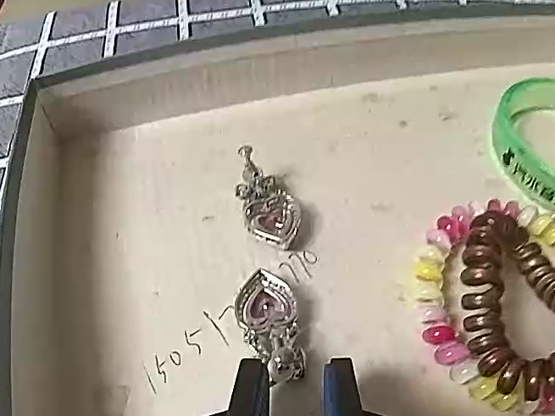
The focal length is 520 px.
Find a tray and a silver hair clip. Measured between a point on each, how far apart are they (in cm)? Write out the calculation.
Tray: pixel (124, 263), depth: about 16.2 cm
Silver hair clip: pixel (266, 305), depth: about 14.6 cm
Gap across the image: about 4.8 cm
Depth gap = 16.2 - 14.6 = 1.6 cm
Distance = sqrt(gap across the image^2 + depth gap^2) = sqrt(4.8^2 + 1.6^2) = 5.1 cm
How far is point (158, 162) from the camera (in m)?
0.188
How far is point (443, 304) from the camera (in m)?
0.147
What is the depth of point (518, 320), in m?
0.148
